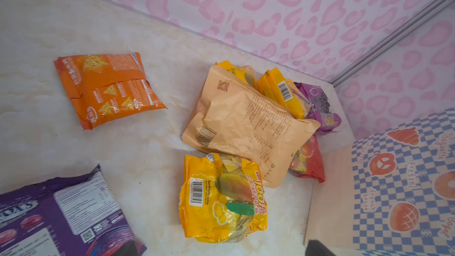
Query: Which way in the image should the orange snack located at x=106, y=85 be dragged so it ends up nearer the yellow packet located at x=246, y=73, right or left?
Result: Right
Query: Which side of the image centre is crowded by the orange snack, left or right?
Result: Left
